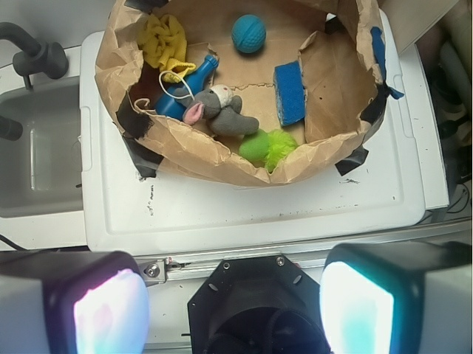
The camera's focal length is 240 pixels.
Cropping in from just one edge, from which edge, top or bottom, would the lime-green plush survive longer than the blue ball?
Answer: top
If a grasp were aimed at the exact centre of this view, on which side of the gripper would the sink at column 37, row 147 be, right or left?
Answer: left
